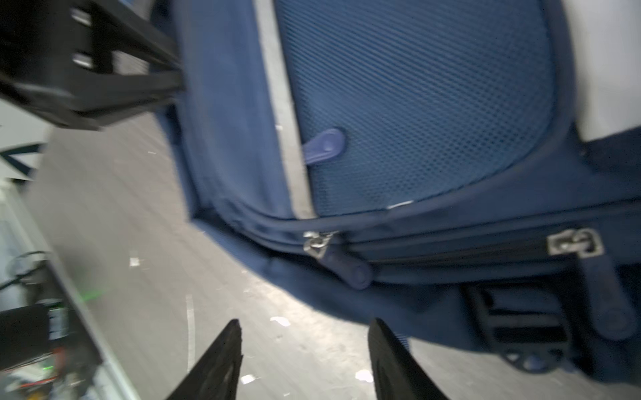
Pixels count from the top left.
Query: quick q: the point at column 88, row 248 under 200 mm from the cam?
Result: No.
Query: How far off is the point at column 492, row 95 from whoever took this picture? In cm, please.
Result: About 8.2 cm.
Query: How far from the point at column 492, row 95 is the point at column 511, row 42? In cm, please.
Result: About 1.8 cm.
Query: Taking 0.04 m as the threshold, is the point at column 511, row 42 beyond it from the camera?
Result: Yes.
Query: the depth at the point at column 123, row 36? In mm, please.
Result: About 137 mm.
